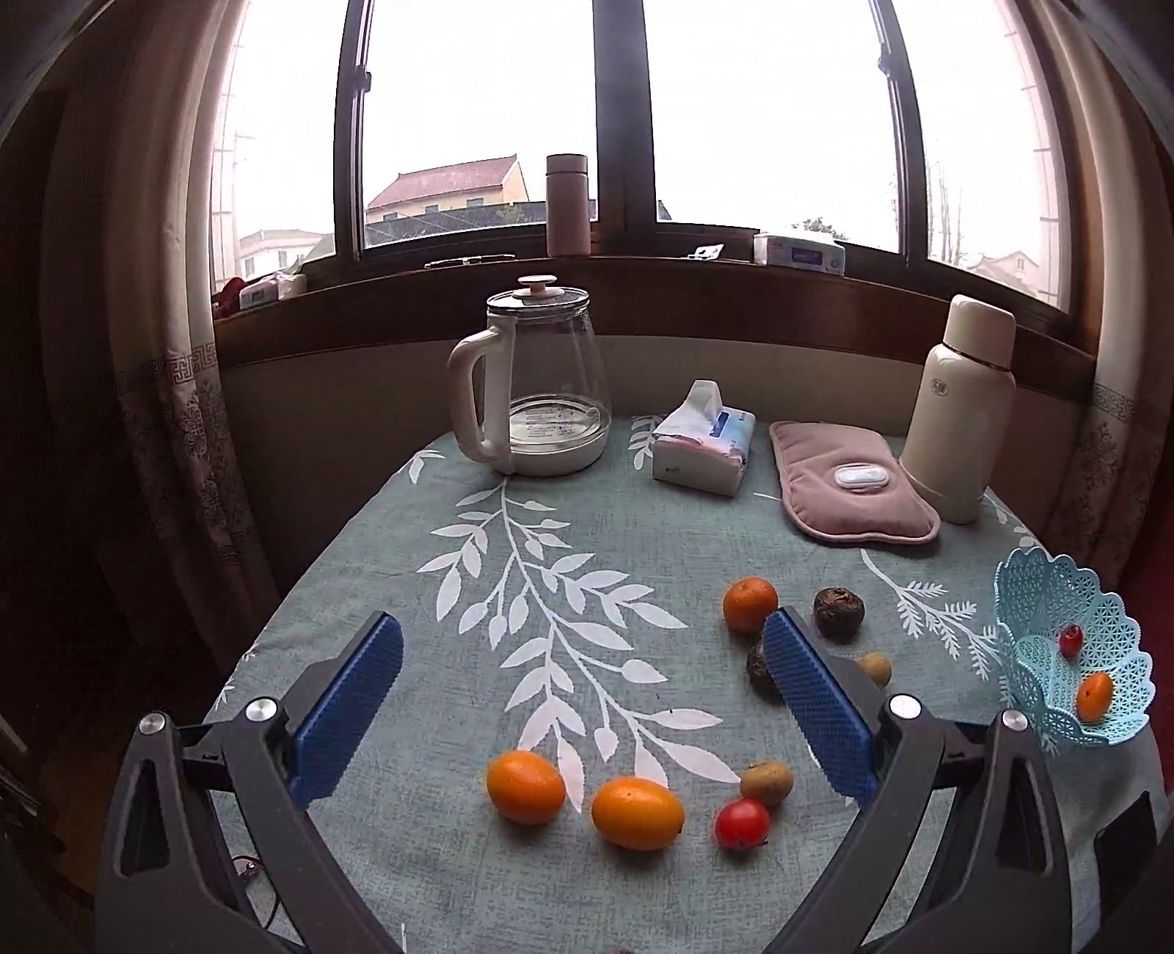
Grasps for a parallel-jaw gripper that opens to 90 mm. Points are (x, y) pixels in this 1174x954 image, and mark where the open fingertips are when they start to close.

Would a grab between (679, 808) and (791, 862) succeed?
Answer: No

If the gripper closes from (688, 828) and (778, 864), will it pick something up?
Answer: No

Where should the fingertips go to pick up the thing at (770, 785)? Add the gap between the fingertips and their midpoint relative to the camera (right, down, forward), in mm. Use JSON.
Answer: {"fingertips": [[704, 794], [793, 822]], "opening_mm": 53, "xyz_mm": [86, 167, 177]}

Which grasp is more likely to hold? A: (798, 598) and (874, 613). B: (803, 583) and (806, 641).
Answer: A

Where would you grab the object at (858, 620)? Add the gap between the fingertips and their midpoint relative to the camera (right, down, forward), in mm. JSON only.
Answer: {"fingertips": [[835, 585], [839, 647]], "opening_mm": 66, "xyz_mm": [190, 96, 289]}

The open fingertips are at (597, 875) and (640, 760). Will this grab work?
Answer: Yes

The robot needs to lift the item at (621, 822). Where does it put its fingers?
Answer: [[614, 867], [654, 776]]

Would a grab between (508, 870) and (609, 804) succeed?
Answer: No

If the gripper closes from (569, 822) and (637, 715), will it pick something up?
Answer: No

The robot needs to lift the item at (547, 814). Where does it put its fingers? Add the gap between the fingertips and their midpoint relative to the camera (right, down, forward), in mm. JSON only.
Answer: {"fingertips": [[473, 820], [575, 765]], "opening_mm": 62, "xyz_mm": [-29, 157, 191]}

